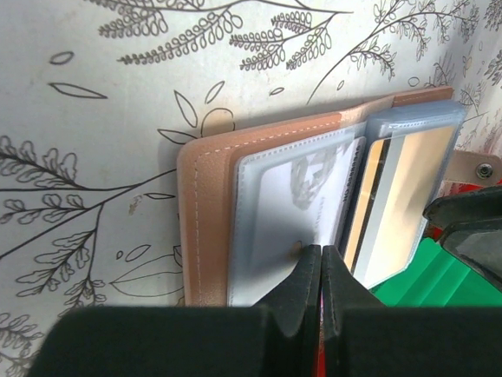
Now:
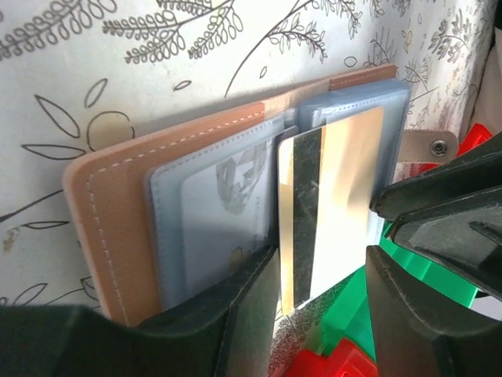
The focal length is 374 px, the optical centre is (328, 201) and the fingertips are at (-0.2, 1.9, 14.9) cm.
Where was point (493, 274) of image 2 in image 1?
out of view
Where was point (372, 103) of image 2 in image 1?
[433, 123]
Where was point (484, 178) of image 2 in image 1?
out of view
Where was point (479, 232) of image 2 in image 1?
out of view
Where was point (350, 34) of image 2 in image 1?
[417, 56]
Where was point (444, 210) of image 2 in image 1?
[494, 224]
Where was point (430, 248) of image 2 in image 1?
[475, 258]
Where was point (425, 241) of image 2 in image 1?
[471, 251]
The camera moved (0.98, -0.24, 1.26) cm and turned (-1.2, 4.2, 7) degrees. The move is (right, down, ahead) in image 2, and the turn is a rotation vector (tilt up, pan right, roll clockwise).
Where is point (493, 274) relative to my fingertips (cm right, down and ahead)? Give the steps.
Match in image 1: out of view, so can't triangulate
Depth ≈ 18.2 cm
Right of the camera = (x - centre x) * depth / focal length = (493 - 328) * 18.2 / 374 = 8.0 cm
Down from the camera = (y - centre y) * depth / focal length = (274 - 201) * 18.2 / 374 = 3.6 cm
Offset = (right, down, depth) - fingertips = (8.0, 3.6, 18.2) - (-0.2, 1.9, 14.9) = (8.2, 1.7, 3.3) cm
Between the fingers? no
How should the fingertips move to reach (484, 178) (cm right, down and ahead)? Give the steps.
Match in image 1: out of view, so can't triangulate
Depth ≈ 18.4 cm
Right of the camera = (x - centre x) * depth / focal length = (484 - 328) * 18.4 / 374 = 7.7 cm
Down from the camera = (y - centre y) * depth / focal length = (178 - 201) * 18.4 / 374 = -1.1 cm
Offset = (right, down, depth) - fingertips = (7.7, -1.1, 18.4) - (-0.2, 1.9, 14.9) = (7.9, -3.0, 3.5) cm
Between the fingers? no
